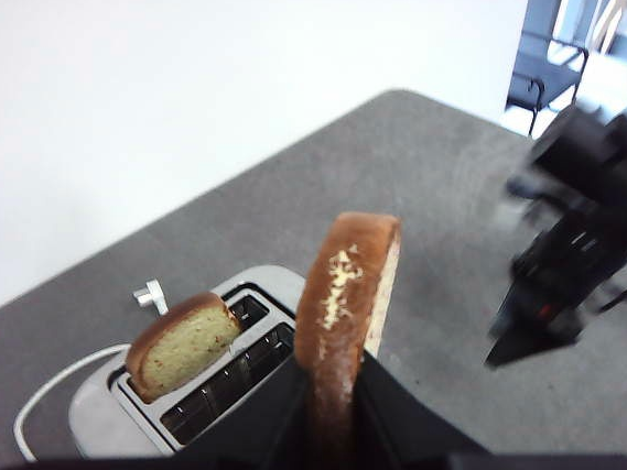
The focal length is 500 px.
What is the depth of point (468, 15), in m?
1.325
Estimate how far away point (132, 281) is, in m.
0.789
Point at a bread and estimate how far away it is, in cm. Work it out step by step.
Position in the image: (195, 332)
Opposite edges: (159, 320), (200, 372)
Size in the image = sqrt((200 - 159)^2 + (372 - 320)^2) = 66 px
Physical size: about 6.3 cm
Distance = focal length * physical size / size in the image = 500 * 6.3 / 66 = 47.7 cm
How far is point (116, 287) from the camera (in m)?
0.780
